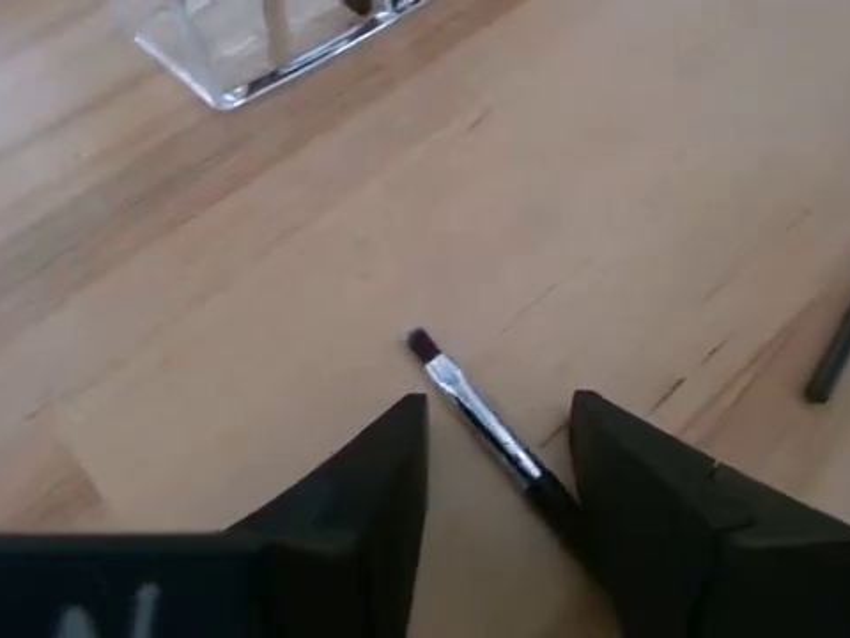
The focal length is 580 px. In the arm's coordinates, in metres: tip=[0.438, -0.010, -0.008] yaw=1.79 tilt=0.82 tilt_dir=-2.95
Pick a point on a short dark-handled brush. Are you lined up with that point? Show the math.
Short dark-handled brush: pixel (487, 426)
Going straight down, the gripper lands at: (503, 424)
Gap right in the picture ~ -0.003 m
Gap up in the picture ~ -0.001 m
Picture right, in the arm's axes = (cos(yaw), sin(yaw)) = (cos(1.79), sin(1.79)) = (-0.217, 0.976)
Picture up, in the arm's axes = (-sin(yaw), cos(yaw)) = (-0.976, -0.217)
Move = gap right * picture right + gap up * picture up = -0.003 * (-0.217, 0.976) + (-0.001) * (-0.976, -0.217) = (0.002, -0.003) m
Goal = tip + move = (0.438, -0.010) + (0.002, -0.003) = (0.440, -0.013) m
Distance to move = sqrt(0.002**2 + (-0.003)**2) = 0.004 m
Lined up (within 0.02 m)? 0.004 < 0.02, so yes
